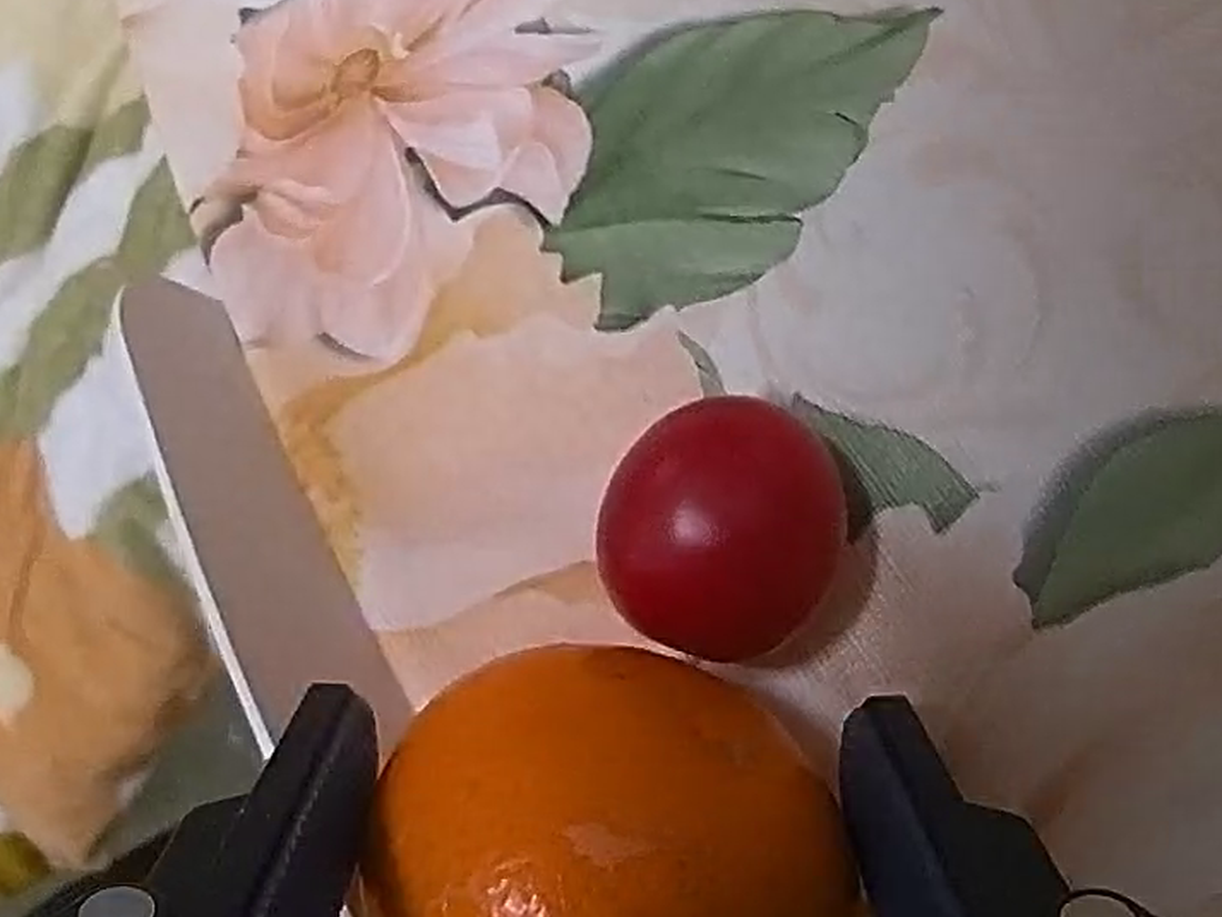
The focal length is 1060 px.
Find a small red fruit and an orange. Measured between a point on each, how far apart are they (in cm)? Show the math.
Small red fruit: at (720, 535), depth ≈ 12.4 cm
Orange: at (605, 892), depth ≈ 8.8 cm
Offset in the image plane ≈ 3.2 cm
Depth offset = 12.4 − 8.8 = 3.6 cm
Distance = √(offset in the image plane² + depth offset²) = √(3.2² + 3.6²) = 4.8 cm
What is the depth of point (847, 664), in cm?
13.7
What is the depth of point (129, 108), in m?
0.542
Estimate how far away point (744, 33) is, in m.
0.162
